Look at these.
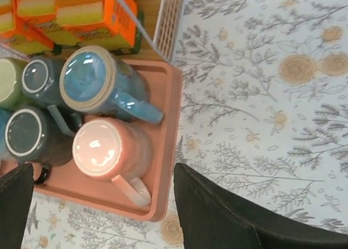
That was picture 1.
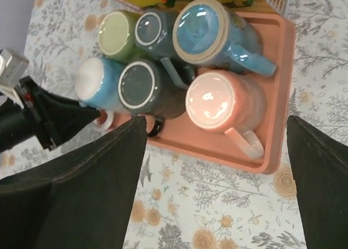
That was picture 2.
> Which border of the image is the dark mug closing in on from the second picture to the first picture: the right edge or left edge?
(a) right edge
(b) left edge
b
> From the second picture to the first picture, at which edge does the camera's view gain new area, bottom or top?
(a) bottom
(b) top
b
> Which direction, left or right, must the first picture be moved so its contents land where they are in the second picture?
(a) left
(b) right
b
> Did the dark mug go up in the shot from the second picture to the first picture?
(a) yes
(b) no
b
